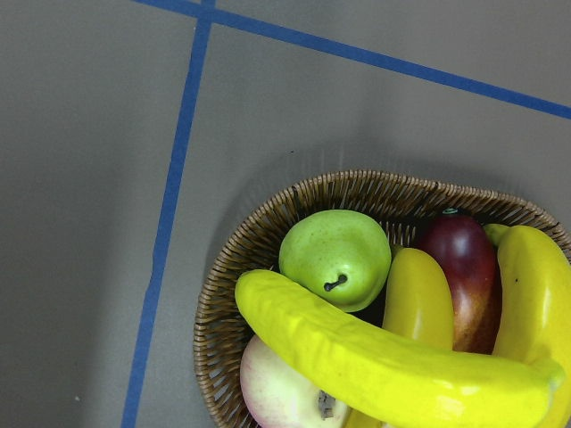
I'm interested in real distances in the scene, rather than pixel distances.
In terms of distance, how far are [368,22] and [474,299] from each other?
0.218m

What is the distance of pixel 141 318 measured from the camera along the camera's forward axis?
1.001ft

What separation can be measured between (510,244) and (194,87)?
245 millimetres

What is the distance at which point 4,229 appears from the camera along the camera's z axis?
11.15 inches

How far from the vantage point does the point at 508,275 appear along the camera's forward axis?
26.6 cm

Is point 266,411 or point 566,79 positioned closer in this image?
point 266,411

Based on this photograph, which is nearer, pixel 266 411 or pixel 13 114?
pixel 266 411

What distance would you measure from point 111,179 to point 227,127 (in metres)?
0.091

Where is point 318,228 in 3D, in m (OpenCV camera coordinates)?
(0.020, 0.010, 0.259)

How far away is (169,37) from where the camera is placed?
0.958 feet

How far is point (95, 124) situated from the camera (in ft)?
0.945

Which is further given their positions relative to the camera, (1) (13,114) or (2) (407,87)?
(2) (407,87)

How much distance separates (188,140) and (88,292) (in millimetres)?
132

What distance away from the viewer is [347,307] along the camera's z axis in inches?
9.97

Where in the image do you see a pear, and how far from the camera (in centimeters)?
[335,254], 24.8 centimeters

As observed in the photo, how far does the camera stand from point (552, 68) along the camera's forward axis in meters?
0.349

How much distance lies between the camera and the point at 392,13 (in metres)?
0.320

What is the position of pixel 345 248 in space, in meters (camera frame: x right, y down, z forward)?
(0.036, 0.022, 0.249)

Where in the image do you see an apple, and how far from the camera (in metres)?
(277, 389), 0.252 metres
